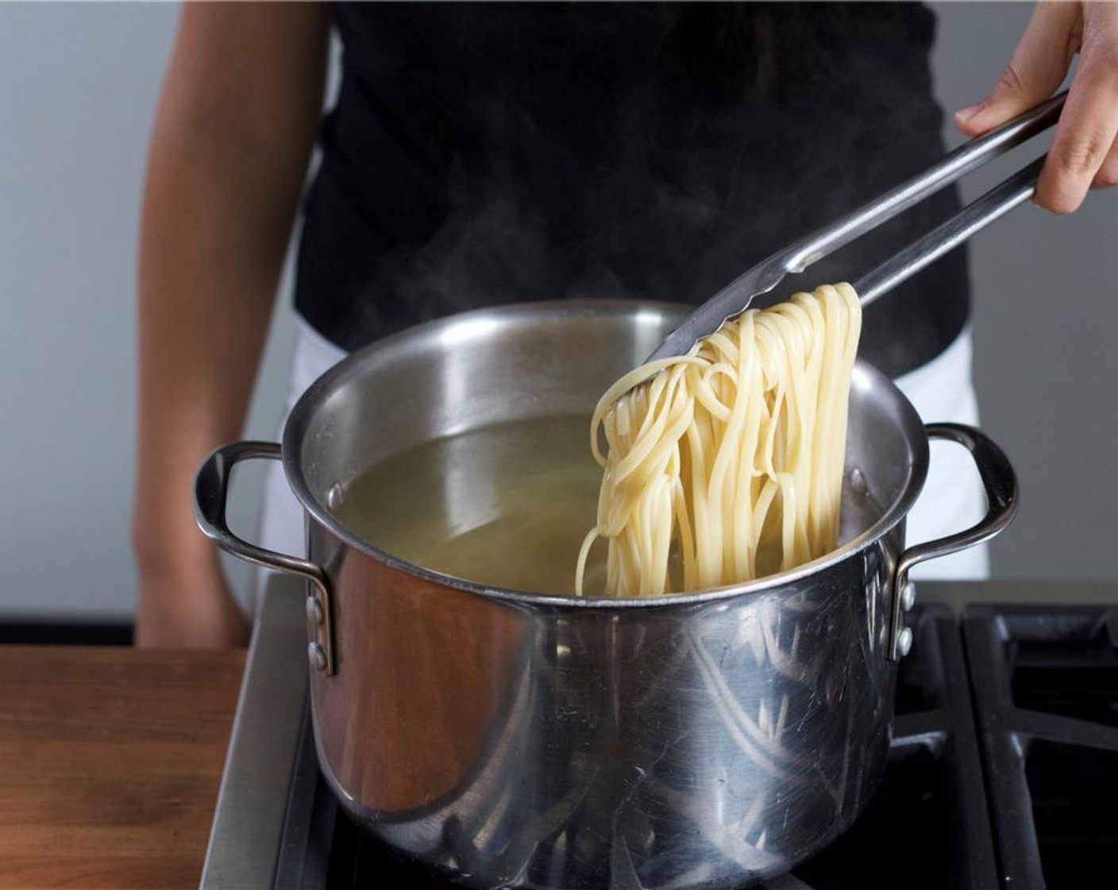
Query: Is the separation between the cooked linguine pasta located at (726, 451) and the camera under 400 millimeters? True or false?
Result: False.
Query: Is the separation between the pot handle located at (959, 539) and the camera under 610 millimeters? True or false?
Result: False.
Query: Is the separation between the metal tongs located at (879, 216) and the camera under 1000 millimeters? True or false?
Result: True.
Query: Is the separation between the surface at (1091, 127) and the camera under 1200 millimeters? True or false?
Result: True.
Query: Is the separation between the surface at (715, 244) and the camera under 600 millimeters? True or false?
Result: False.
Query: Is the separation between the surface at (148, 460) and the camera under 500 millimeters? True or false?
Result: False.
